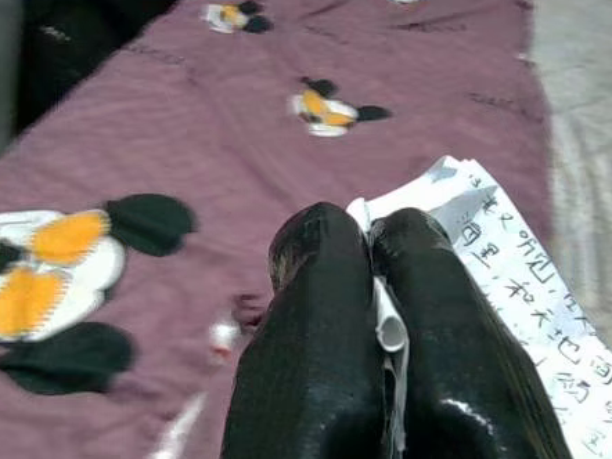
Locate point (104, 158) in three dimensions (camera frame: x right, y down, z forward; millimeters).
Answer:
(-225, -80, 633)

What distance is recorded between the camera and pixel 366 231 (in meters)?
0.10

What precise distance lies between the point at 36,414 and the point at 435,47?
73.0 centimetres

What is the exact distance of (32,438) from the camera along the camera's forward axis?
36.7 centimetres

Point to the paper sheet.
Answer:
(542, 308)

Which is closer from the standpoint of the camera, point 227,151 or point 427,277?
point 427,277

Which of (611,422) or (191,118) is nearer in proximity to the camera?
(611,422)

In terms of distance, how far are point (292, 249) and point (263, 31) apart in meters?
0.87

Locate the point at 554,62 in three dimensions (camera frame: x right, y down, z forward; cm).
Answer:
(40.0, -26.8, 88.5)

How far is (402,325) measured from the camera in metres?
0.07

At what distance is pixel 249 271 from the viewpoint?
49.9 cm

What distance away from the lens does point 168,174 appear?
615 mm

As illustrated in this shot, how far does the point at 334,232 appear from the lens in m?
0.08

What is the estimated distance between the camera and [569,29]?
38.92 inches

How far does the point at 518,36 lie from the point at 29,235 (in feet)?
2.53

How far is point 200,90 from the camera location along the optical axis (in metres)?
0.75

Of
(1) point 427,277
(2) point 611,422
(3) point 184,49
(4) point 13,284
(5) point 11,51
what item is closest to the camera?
(1) point 427,277

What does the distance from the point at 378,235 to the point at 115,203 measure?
1.725 ft
